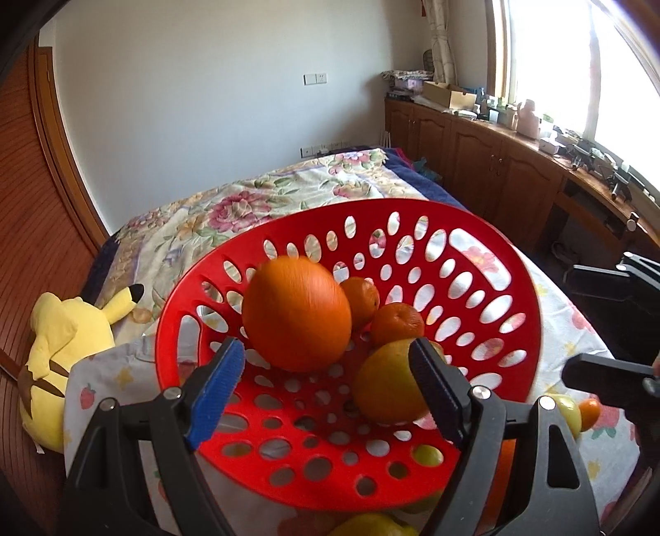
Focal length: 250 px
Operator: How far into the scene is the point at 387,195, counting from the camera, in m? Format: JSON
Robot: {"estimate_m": 0.94}
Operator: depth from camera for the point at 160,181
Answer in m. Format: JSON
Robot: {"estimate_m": 1.54}
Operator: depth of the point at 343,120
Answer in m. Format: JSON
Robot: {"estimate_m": 1.76}
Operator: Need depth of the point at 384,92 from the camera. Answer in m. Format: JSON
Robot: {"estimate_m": 1.67}
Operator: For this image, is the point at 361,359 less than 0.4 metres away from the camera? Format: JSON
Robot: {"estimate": true}
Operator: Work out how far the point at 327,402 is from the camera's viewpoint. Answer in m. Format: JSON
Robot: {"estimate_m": 0.18}
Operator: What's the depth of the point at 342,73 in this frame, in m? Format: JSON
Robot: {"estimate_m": 1.48}
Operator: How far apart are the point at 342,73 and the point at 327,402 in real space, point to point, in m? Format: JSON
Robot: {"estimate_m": 2.07}
